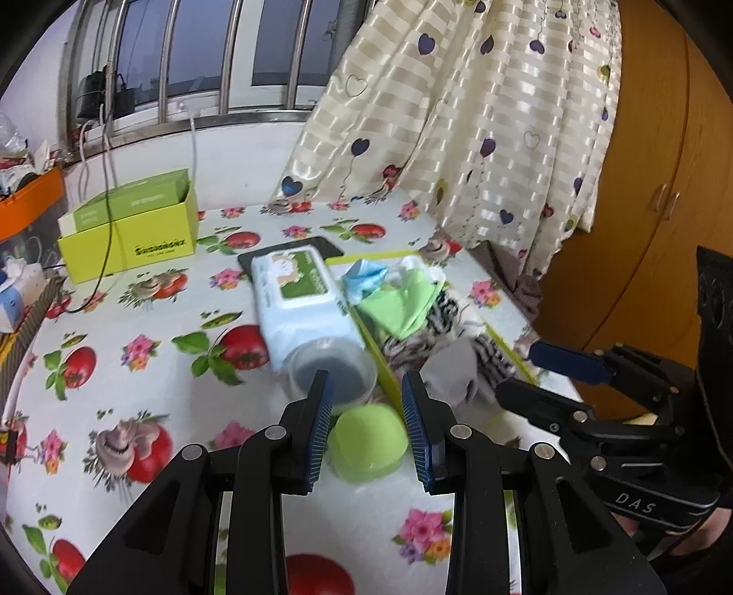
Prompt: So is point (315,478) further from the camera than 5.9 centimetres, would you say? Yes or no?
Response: yes

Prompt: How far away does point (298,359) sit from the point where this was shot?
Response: 22.1 centimetres

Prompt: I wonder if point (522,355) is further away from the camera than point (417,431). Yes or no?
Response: yes

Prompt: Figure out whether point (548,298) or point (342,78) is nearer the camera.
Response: point (342,78)

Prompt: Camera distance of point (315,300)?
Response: 27.4 centimetres

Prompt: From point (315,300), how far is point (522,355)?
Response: 28.5 centimetres

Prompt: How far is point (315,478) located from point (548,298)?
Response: 112.7 centimetres

